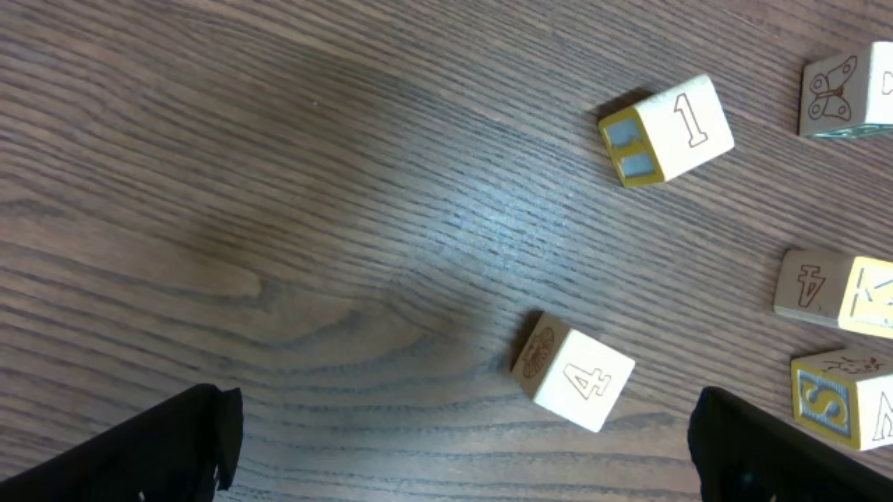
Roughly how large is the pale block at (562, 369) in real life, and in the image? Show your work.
Physical span ≈ 3.8 cm
Endpoints: (525, 349), (615, 398)
Apparent span = √((615 − 525)² + (398 − 349)²) = 102 px
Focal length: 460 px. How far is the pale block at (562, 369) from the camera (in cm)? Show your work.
Depth = focal length × physical span ÷ apparent span = 460 × 3.8 ÷ 102 = 17.1 cm
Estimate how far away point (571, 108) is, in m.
0.187
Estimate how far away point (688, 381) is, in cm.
20.3
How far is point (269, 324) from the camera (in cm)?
17.6
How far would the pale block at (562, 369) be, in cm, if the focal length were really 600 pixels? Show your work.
Depth = focal length × physical span ÷ apparent span = 600 × 3.8 ÷ 102 = 22.4 cm
